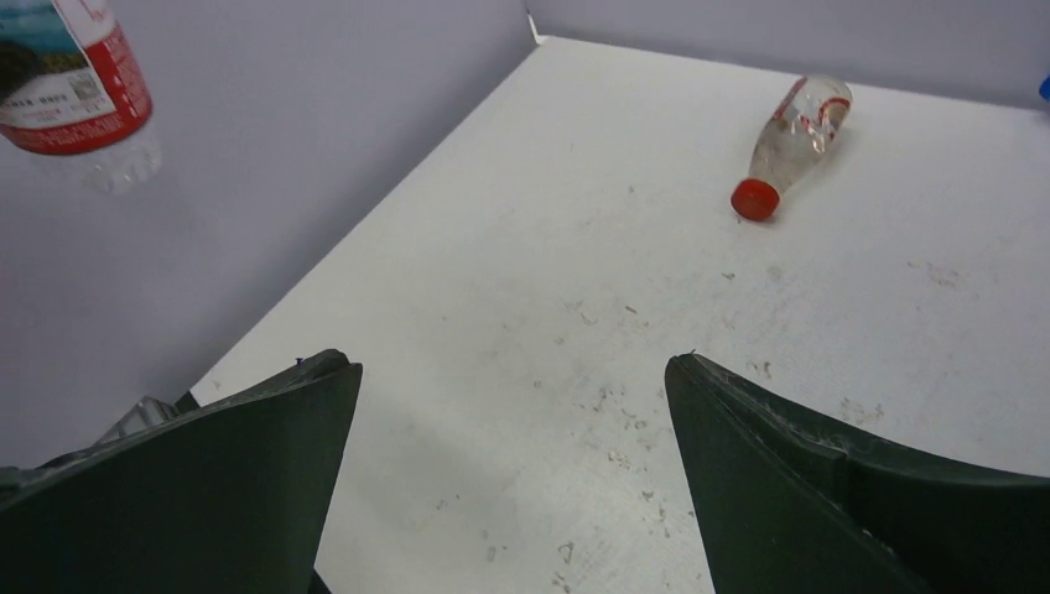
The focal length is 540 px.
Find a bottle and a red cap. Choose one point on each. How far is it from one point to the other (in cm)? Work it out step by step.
Bottle: pixel (800, 130), depth ~ 49.4 cm
Red cap: pixel (755, 198), depth ~ 48.6 cm
Offset across the image ~ 7.9 cm
Depth offset = 49.4 - 48.6 = 0.8 cm
Straight-line distance = sqrt(offset across the image**2 + depth offset**2) = sqrt(7.9**2 + 0.8**2) = 7.9 cm
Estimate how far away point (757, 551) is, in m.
0.10
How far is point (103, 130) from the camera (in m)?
0.27
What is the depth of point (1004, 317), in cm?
38.8
